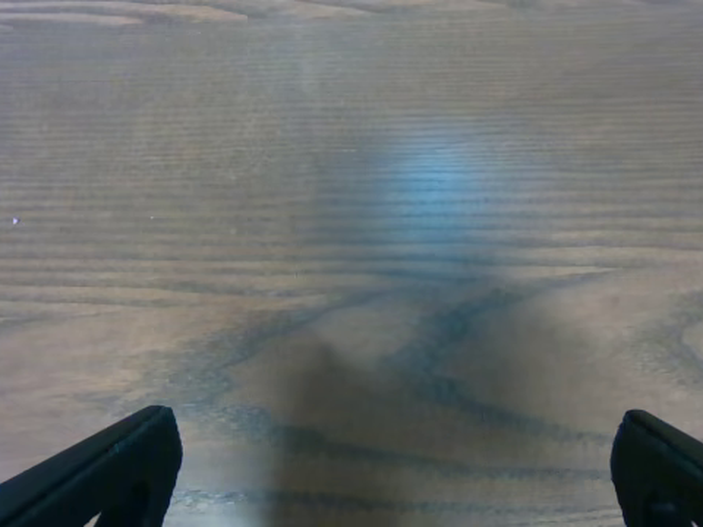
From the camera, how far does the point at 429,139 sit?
24.5cm

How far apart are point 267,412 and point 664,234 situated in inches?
7.85

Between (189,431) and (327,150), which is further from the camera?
(327,150)

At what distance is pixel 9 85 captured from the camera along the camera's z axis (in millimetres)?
271

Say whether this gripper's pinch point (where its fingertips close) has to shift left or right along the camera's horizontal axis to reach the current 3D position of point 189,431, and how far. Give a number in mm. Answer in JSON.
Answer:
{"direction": "left", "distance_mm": 70}

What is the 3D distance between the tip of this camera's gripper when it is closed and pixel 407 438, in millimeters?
98

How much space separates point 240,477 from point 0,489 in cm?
12.8

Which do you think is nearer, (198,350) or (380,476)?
(380,476)

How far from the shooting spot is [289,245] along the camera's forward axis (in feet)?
0.73

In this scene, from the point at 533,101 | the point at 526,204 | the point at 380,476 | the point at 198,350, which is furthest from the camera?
the point at 533,101

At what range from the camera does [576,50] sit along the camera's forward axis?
26.8 centimetres

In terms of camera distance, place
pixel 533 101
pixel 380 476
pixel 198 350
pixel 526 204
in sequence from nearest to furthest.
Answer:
pixel 380 476 → pixel 198 350 → pixel 526 204 → pixel 533 101

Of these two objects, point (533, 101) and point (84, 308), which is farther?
point (533, 101)

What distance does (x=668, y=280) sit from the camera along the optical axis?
20.7 cm

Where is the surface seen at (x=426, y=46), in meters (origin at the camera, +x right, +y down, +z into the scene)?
(0.044, -0.126, 0.273)

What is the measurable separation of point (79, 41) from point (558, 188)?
0.28 meters

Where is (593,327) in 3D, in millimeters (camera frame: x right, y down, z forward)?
(106, 28, 199)

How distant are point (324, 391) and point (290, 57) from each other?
18.7 centimetres

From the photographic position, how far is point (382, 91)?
259 millimetres

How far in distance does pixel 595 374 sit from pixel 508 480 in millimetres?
58

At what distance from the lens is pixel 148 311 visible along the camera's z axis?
0.697 feet

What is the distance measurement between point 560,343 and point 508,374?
0.089 feet

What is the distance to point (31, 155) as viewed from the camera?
250 millimetres

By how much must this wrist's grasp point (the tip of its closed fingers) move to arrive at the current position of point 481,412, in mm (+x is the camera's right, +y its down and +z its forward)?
(45, 26, 92)

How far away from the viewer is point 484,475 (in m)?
0.18

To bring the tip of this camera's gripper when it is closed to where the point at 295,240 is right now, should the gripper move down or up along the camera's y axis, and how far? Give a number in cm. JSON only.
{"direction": "up", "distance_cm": 4.4}

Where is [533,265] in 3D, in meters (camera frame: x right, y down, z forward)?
(0.084, 0.001, 0.213)
